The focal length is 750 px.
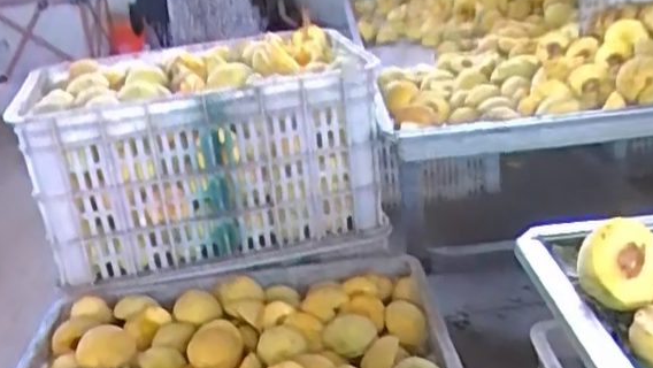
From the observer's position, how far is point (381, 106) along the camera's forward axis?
1274 millimetres

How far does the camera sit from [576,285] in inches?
23.98

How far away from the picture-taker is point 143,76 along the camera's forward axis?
1.19 meters

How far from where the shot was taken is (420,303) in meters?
1.01

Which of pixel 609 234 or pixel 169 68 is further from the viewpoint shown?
pixel 169 68

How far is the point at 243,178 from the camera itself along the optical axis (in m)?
1.13

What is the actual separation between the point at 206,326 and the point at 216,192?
0.747 ft

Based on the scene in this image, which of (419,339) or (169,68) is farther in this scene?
(169,68)

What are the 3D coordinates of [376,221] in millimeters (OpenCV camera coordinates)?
(80, 60, 1203)

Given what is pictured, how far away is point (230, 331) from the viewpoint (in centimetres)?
98.6

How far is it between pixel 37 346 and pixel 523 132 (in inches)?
28.92

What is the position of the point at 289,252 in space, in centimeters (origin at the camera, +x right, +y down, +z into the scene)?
(-5.8, 10.7, 117.5)

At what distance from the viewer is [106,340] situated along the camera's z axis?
96.3 centimetres

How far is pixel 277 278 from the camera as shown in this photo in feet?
3.70

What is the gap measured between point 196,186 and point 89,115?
0.18 metres

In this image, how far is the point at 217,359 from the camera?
3.113 ft

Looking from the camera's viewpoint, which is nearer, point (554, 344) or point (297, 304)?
point (554, 344)

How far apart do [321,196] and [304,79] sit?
0.20 m

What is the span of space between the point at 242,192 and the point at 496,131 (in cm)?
39.2

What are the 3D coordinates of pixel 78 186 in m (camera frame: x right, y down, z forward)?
(-0.352, 0.004, 1.077)

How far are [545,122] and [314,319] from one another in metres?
0.45

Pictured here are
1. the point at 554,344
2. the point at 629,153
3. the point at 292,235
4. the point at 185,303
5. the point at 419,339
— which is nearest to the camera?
the point at 554,344

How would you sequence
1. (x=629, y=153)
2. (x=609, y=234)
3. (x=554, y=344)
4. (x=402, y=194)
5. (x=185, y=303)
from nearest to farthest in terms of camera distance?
(x=609, y=234)
(x=554, y=344)
(x=185, y=303)
(x=402, y=194)
(x=629, y=153)
